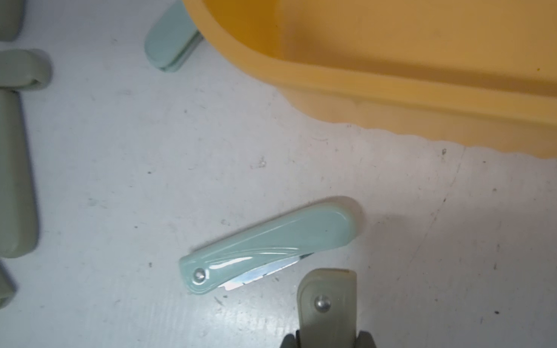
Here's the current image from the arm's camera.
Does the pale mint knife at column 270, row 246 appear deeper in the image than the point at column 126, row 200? Nope.
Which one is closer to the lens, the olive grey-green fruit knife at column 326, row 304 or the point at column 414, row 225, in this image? The nearer one is the olive grey-green fruit knife at column 326, row 304.
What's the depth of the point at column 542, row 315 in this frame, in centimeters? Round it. That's 10 centimeters.
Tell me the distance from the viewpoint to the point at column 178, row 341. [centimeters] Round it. Looks like 14 centimeters.
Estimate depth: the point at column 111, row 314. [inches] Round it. Approximately 6 inches.
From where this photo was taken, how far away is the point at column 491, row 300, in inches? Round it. 4 inches from the camera.
